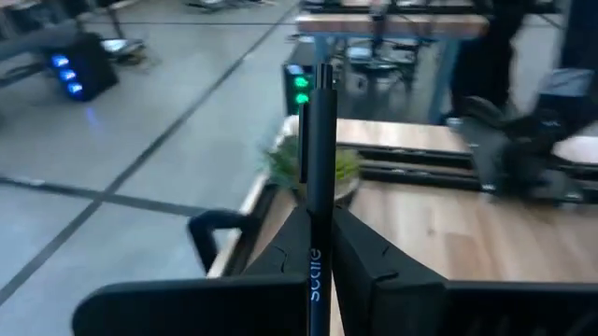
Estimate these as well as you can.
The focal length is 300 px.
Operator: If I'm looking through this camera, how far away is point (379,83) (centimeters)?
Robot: around 252.8 cm
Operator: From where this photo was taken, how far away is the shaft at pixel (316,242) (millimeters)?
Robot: around 76 mm
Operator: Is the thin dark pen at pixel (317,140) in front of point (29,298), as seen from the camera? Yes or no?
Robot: yes
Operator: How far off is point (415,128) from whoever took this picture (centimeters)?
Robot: around 56.4 cm
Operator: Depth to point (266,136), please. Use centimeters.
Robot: around 213.2 cm
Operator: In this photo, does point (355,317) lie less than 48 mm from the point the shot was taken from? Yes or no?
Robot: no
